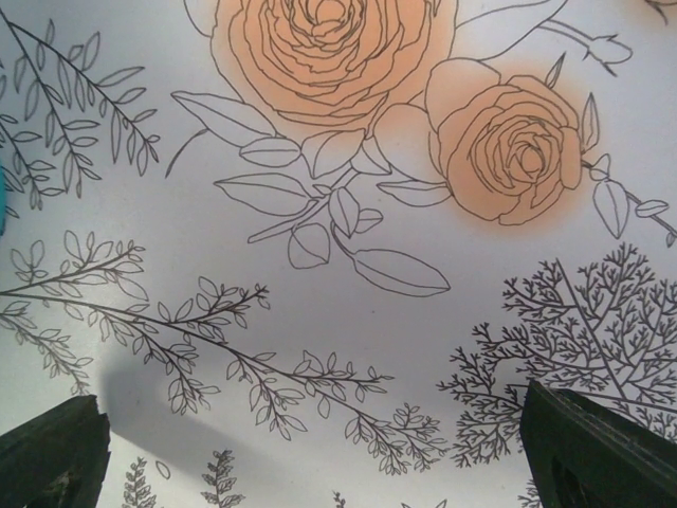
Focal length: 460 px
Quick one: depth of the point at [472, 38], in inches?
It's about 3.2 in away.

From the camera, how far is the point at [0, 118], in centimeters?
Close to 8.0 cm.

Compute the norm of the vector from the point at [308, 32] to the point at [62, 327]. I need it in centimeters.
It comes to 7.6 cm.

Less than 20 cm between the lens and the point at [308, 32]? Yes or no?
yes

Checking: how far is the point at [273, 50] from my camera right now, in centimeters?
7.9 cm.

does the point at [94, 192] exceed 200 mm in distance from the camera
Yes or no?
no

